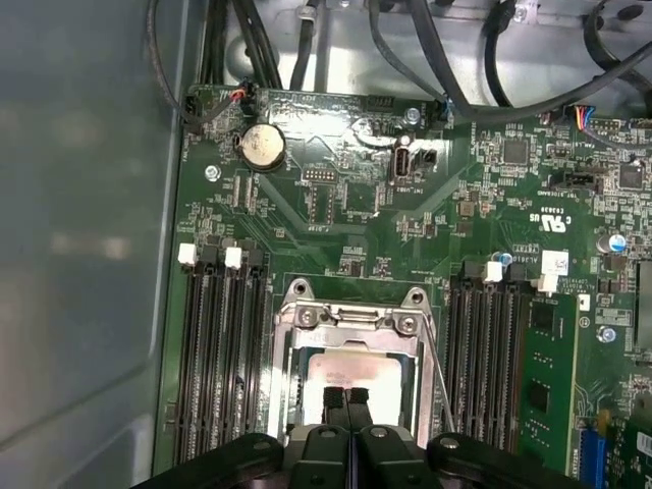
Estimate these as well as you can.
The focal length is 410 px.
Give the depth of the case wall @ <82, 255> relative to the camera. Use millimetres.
125
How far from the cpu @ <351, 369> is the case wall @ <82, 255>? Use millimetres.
118
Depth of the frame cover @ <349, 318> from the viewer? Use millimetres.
186
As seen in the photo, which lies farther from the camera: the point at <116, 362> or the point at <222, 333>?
point at <222, 333>
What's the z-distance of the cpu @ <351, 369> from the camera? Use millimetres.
183
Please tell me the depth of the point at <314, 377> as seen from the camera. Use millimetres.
182
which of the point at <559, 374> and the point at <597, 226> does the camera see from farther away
point at <597, 226>
